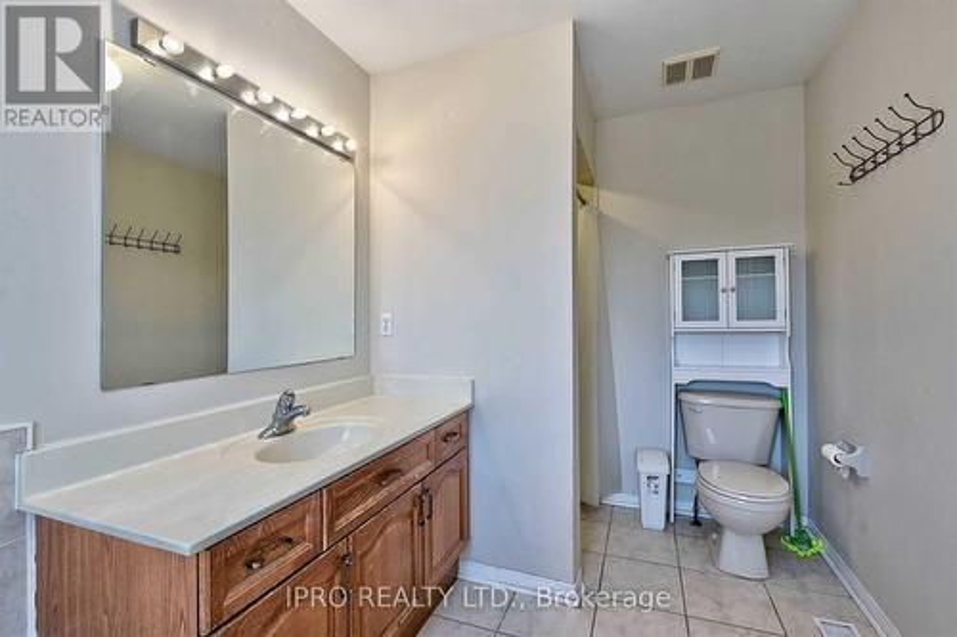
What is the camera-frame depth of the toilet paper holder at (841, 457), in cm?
177.5
